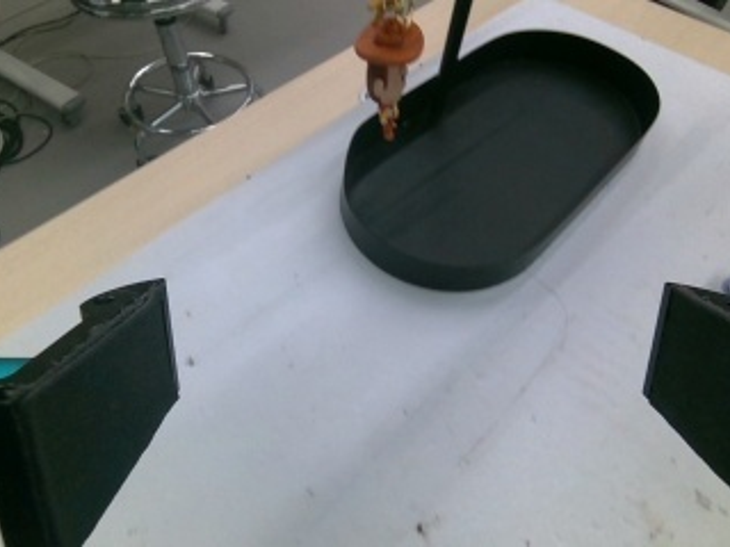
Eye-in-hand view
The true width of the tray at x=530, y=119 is 0.154 m.
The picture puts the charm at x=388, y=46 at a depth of 0.263 m.
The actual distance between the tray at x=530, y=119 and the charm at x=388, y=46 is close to 0.207 m.
